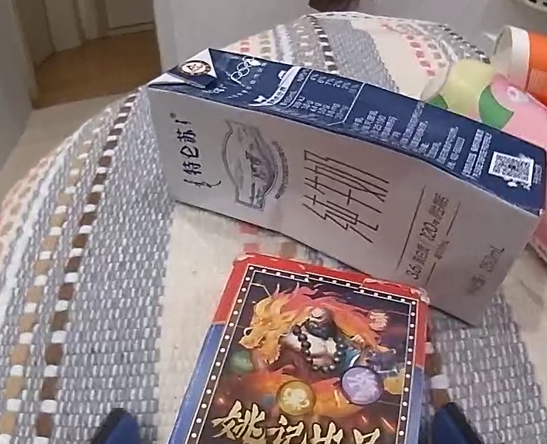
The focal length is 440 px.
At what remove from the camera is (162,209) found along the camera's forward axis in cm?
18.7

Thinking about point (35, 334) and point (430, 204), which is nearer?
point (430, 204)

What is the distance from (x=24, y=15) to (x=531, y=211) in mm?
3077

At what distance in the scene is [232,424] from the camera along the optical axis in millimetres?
100

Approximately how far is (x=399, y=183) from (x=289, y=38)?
0.23 meters

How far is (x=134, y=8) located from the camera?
280.8 cm

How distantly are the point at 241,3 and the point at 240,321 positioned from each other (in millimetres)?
1696

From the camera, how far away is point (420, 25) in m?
0.36

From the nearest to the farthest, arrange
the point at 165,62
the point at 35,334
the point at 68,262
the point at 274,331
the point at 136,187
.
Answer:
1. the point at 274,331
2. the point at 35,334
3. the point at 68,262
4. the point at 136,187
5. the point at 165,62

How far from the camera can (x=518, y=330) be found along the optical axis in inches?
5.54

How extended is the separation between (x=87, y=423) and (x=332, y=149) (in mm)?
113

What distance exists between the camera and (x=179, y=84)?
0.476 feet

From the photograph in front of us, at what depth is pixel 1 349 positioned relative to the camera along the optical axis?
13.7cm

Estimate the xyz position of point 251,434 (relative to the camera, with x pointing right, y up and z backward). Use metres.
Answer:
(-0.006, -0.051, -0.098)

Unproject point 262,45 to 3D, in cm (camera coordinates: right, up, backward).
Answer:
(-0.9, 13.1, -30.5)

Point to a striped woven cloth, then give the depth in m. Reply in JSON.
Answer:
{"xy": [17, 340], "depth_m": 0.140}

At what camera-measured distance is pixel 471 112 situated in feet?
0.55

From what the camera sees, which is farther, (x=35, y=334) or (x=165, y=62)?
(x=165, y=62)

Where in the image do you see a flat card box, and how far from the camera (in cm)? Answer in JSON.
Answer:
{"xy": [295, 418], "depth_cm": 10.0}
